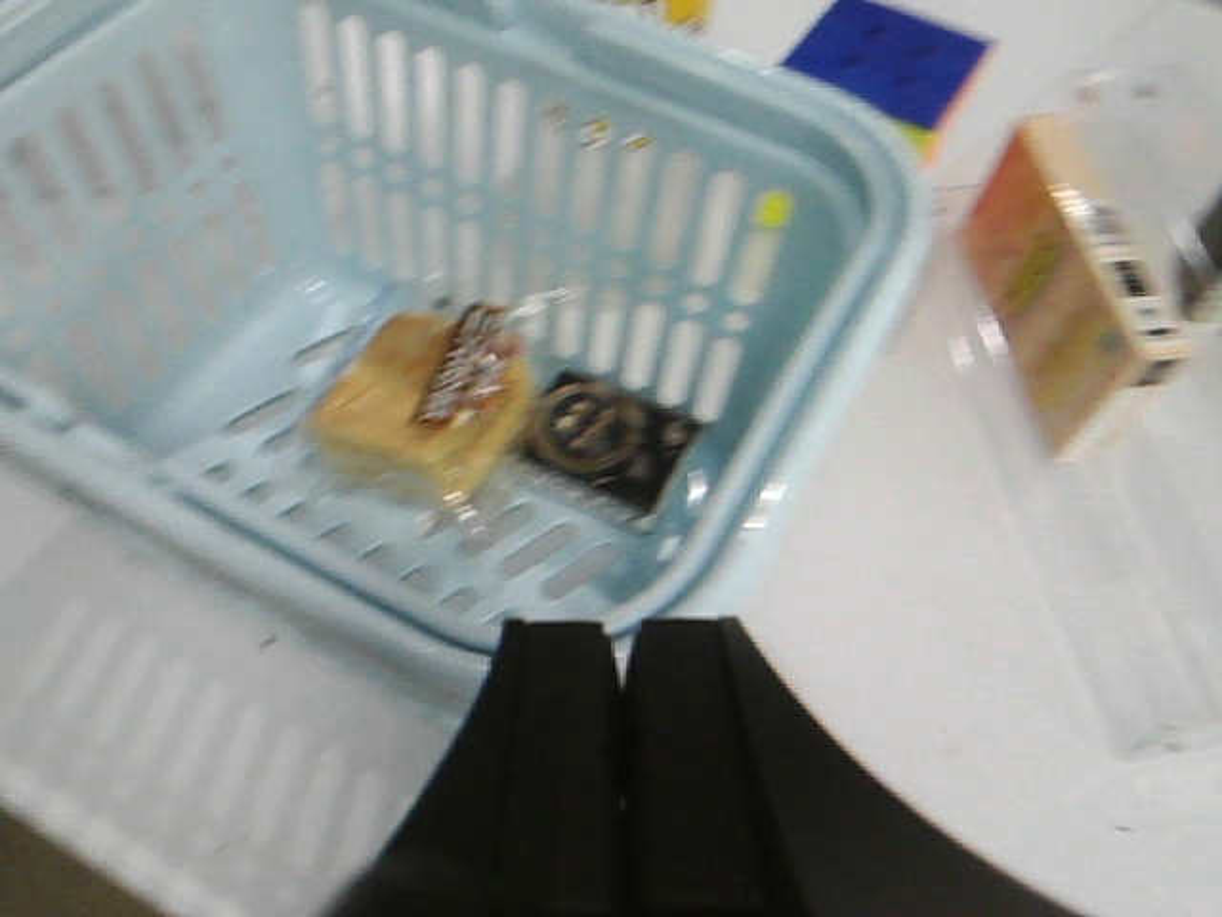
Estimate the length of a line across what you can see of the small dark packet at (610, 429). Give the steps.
True span ≈ 5.7 cm
Edges: (575, 498), (630, 393)
Apparent span = √((630 - 575)² + (498 - 393)²) = 119 px
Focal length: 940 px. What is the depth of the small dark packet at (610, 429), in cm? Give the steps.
Depth = focal length · true span / apparent span = 940 · 5.7 / 119 = 45.0 cm
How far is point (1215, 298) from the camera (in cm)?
40.3
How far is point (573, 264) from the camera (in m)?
0.409
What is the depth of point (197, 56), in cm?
38.3
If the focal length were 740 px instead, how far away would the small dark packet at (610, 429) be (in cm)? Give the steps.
Depth = focal length · true span / apparent span = 740 · 5.7 / 119 = 35.4 cm
